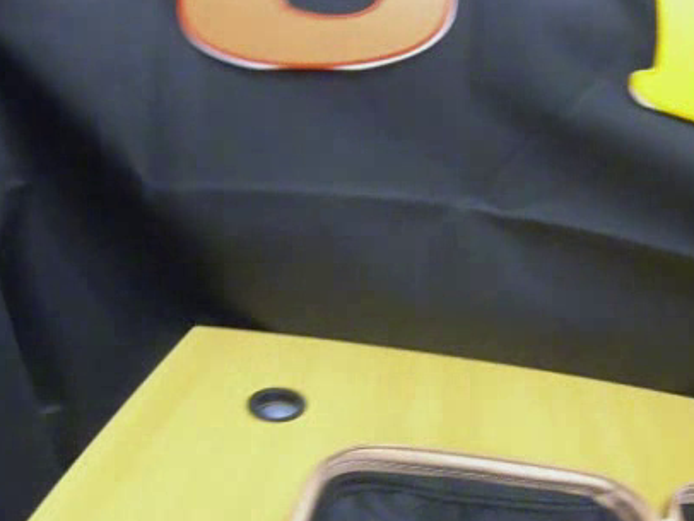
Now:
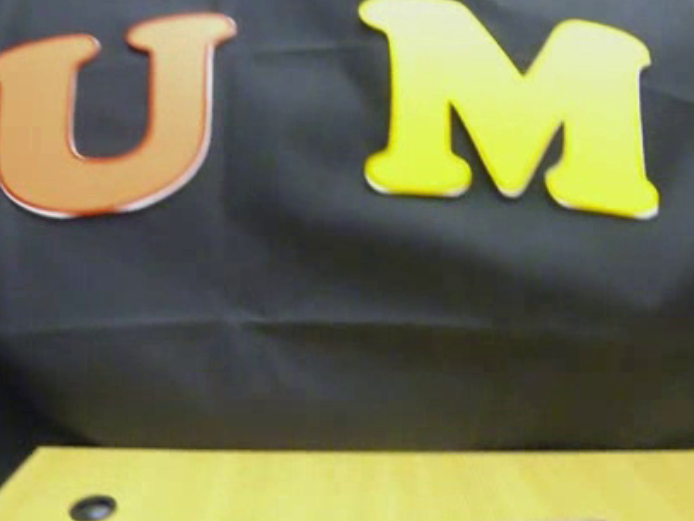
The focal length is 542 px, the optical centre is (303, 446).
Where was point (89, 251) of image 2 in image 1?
[294, 111]
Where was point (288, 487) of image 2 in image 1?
[505, 408]
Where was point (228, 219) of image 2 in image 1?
[470, 98]
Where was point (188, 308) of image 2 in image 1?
[416, 186]
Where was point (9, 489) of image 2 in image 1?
[163, 373]
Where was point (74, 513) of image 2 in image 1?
[251, 408]
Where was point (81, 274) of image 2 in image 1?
[284, 132]
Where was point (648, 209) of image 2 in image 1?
out of view
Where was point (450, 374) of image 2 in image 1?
[683, 311]
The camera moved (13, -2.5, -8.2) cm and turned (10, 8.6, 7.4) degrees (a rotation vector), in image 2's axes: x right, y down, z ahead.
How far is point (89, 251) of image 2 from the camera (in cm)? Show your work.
Same point in image 1: (294, 111)
Lens distortion: too large to triangulate
Depth: about 54.6 cm
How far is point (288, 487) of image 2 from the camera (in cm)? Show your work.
Same point in image 1: (505, 408)
Lens distortion: too large to triangulate
Depth: about 58.8 cm
